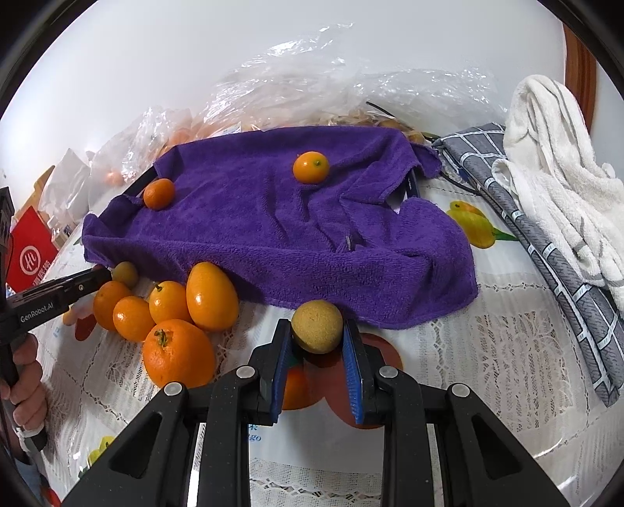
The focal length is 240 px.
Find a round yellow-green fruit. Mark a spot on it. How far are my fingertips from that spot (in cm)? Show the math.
Where the fingertips would meet: at (318, 331), depth ≈ 12.9 cm
Round yellow-green fruit: at (317, 326), depth ≈ 10.9 cm
Ahead = object depth - fingertip depth = 10.9 - 12.9 = -2.0 cm
Right of the fingertips ≈ -0.1 cm
Down from the fingertips ≈ -0.8 cm
Distance = √(ahead² + right² + down²) = √((-2.0)² + (-0.1)² + (-0.8)²) = 2.2 cm
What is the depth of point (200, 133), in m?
0.291
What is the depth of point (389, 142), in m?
0.229
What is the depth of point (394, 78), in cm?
20.0
